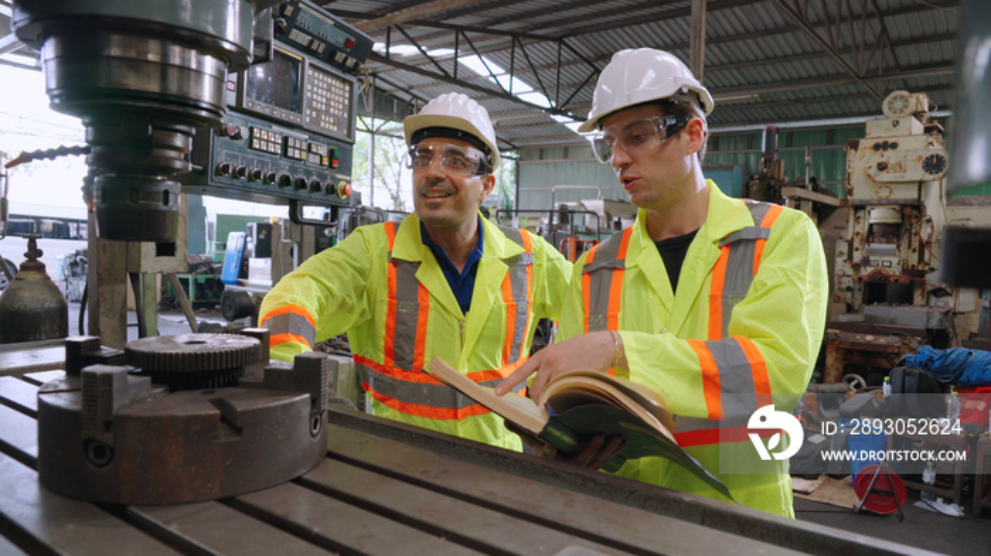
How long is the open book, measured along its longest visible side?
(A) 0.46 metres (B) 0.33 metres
(A)
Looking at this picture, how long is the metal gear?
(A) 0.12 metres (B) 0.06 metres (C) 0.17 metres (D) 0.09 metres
(C)
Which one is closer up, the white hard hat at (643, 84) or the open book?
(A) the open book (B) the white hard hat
(A)
